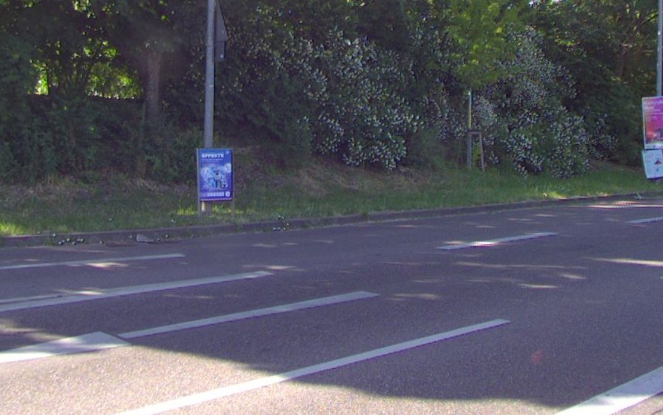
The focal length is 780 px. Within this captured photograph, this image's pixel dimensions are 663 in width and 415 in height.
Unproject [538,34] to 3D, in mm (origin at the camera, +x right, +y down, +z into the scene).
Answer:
(6840, -5602, 26784)

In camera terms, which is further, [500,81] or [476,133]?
[500,81]

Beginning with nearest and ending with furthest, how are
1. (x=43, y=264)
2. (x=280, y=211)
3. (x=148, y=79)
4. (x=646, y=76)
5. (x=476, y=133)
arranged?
(x=43, y=264), (x=280, y=211), (x=148, y=79), (x=476, y=133), (x=646, y=76)

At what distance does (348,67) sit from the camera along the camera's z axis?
21110 mm

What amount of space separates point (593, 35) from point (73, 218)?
77.6 feet

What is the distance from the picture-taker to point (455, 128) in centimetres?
2538

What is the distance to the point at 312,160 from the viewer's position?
18.9 meters

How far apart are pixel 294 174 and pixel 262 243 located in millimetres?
7183

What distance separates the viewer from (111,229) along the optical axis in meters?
11.5

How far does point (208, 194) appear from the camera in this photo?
1332 cm

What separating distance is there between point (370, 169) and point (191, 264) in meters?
11.9

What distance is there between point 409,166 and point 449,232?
895cm

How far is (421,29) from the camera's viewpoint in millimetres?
25374

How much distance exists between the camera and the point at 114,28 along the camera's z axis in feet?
48.0

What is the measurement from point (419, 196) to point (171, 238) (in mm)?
7321

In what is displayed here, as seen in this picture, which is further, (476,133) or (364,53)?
(476,133)

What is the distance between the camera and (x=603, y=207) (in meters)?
18.3

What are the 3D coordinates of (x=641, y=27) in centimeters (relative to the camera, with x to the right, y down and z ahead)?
(1359, -772, 3615)

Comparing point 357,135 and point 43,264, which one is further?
point 357,135

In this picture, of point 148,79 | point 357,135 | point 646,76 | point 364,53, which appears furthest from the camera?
point 646,76

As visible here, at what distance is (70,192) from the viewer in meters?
14.0

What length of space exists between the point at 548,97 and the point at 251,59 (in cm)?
1286

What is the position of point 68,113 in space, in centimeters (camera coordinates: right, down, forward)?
(-526, -178, 1492)
